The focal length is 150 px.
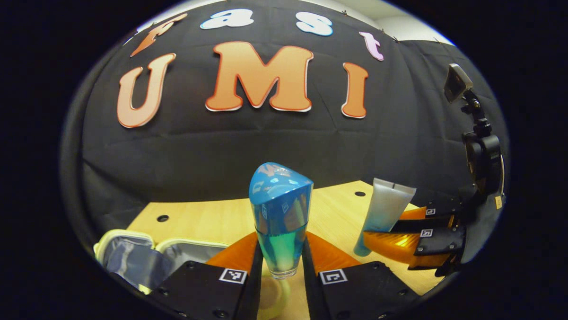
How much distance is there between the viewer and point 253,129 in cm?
54.0

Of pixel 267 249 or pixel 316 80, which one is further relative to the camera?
pixel 316 80

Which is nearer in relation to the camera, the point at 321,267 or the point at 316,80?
the point at 321,267

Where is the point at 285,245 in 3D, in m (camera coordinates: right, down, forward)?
(0.001, 0.073, 0.097)

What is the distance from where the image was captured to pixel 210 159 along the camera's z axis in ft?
1.734

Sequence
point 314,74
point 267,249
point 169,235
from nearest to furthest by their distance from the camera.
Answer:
point 267,249
point 169,235
point 314,74

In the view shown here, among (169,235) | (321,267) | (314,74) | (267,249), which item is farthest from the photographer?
(314,74)

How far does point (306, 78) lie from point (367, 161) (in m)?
0.646

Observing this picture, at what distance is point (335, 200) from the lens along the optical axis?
62.0 centimetres

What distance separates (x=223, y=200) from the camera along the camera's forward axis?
61.6cm

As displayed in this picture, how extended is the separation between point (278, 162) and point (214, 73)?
46.7cm

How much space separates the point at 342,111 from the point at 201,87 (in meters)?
0.591

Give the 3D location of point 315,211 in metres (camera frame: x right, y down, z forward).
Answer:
(0.123, 0.224, 0.543)

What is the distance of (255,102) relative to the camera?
493mm

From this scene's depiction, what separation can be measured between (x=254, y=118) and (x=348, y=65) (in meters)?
0.523

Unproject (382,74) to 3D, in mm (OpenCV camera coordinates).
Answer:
(578, -579, 607)

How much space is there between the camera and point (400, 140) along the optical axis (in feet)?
2.723

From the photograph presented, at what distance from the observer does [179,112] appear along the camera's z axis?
0.413m

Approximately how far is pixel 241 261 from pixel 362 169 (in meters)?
0.927

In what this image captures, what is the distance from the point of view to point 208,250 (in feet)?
0.901

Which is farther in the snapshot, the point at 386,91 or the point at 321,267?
the point at 386,91

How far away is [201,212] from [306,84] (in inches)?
28.01

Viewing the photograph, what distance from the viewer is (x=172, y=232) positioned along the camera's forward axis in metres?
0.361
